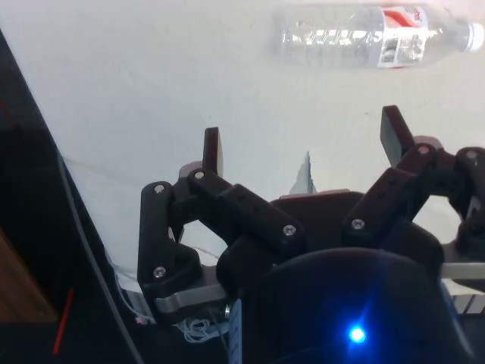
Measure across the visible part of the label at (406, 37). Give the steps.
Actual span ~ 4.8 cm
Opposite edges: (382, 36), (426, 38)
Span in pixels = sqrt((426 - 382)**2 + (38 - 36)**2) = 44 px
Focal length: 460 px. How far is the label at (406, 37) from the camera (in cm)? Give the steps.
Depth = focal length * actual span / span in pixels = 460 * 4.8 / 44 = 50.2 cm
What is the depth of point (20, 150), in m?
1.439
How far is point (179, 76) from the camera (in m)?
0.604
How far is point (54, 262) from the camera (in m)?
1.203
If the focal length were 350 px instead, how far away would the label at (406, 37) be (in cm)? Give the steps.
Depth = focal length * actual span / span in pixels = 350 * 4.8 / 44 = 38.2 cm
